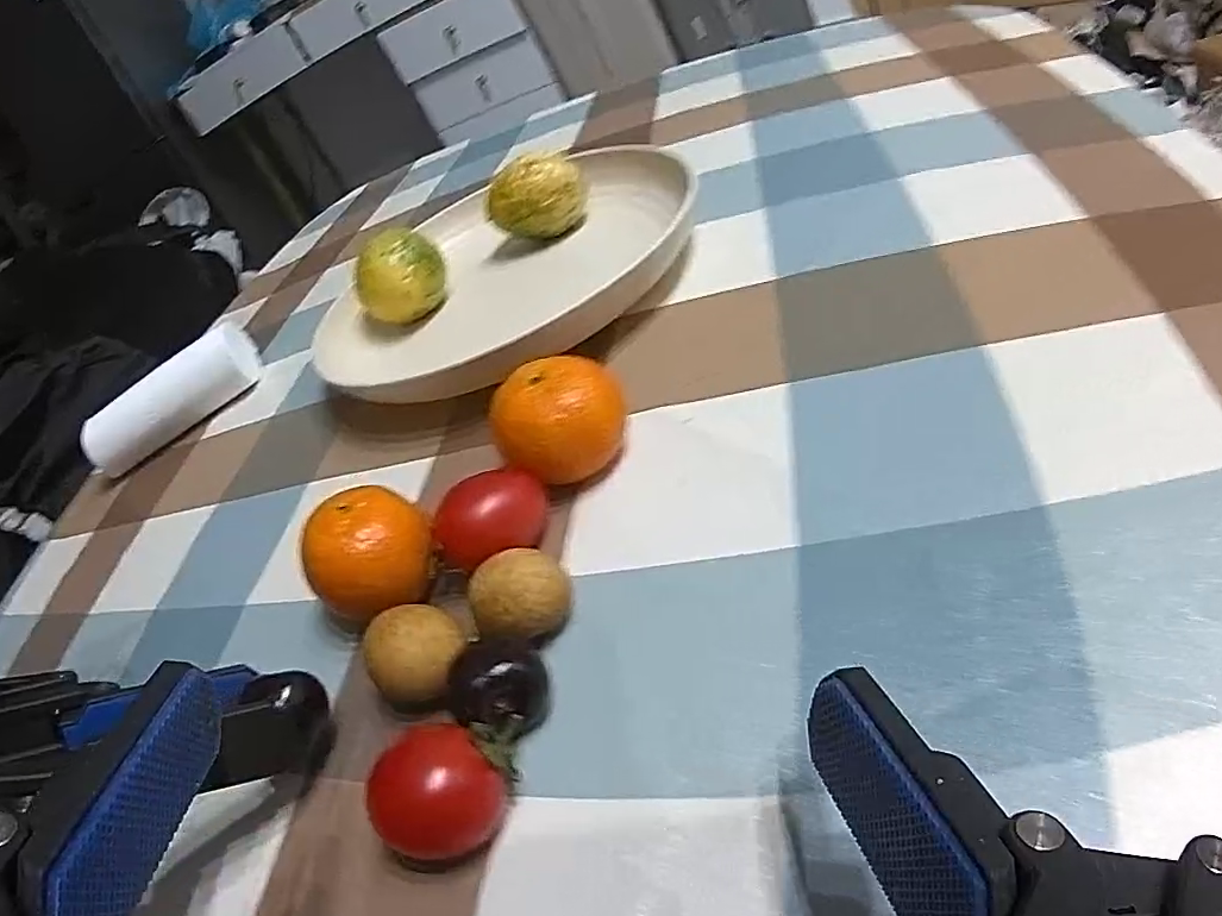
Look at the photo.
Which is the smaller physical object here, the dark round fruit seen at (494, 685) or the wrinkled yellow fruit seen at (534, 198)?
The dark round fruit.
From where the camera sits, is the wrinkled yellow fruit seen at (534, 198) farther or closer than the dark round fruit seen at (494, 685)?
Farther.
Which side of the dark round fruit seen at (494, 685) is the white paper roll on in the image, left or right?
Left.
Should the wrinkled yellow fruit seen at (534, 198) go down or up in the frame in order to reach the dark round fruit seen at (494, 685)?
Down.
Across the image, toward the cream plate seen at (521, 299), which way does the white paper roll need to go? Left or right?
Right.
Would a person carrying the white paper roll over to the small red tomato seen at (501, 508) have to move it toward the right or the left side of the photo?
Right.
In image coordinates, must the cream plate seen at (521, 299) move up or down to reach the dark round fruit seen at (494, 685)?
Down.
